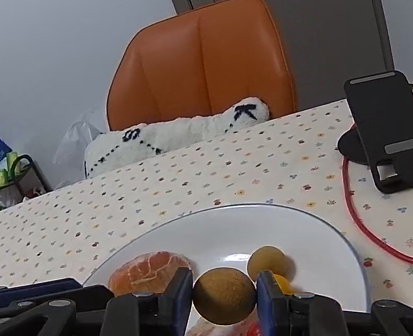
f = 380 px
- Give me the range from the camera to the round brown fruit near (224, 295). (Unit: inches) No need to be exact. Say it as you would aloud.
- Five inches.
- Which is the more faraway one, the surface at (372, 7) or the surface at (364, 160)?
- The surface at (372, 7).
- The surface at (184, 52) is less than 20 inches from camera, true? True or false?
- False.
